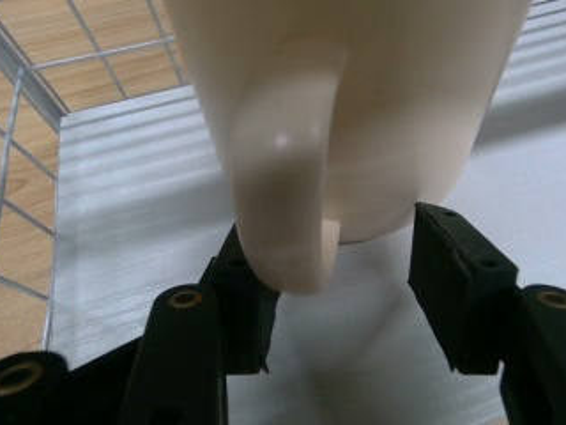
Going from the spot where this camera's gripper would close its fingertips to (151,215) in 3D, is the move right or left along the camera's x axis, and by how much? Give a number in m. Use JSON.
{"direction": "left", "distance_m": 0.063}

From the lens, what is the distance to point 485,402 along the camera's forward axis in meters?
0.10

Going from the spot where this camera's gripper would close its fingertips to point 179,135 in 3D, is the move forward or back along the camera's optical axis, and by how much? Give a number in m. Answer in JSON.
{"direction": "forward", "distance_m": 0.042}

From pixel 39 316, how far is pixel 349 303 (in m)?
0.11

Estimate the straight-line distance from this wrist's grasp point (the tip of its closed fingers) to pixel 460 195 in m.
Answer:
0.05

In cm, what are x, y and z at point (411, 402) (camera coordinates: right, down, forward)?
(3.4, 5.1, 10.0)

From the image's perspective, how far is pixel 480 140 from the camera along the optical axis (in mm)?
136

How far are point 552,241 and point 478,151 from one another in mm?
39

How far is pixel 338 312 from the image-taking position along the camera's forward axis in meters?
0.11

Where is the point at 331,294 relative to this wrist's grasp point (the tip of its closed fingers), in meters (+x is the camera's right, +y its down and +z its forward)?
(-0.002, 0.018, 0.004)

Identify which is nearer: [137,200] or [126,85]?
[137,200]

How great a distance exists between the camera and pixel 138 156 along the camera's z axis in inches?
5.98

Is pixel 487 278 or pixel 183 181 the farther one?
pixel 183 181

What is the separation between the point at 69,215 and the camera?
0.468ft

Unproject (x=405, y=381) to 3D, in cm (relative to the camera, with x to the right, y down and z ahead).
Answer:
(3.4, 4.6, 10.3)

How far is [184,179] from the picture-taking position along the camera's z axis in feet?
0.47

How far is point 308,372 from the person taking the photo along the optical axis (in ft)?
0.35

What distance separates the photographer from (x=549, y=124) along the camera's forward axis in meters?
0.14

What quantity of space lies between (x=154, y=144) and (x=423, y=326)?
0.12 metres

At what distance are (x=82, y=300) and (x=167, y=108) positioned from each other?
0.08 meters

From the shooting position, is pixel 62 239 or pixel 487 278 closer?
pixel 487 278

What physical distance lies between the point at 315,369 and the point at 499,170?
92mm

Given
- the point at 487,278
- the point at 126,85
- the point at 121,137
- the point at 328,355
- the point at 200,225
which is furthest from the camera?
the point at 126,85

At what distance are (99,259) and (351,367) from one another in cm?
8.9

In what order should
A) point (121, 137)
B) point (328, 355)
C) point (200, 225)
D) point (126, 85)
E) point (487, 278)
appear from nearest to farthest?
point (487, 278), point (328, 355), point (200, 225), point (121, 137), point (126, 85)

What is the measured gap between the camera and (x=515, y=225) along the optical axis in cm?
11.9

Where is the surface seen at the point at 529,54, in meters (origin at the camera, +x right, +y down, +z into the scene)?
(0.104, -0.067, 0.154)
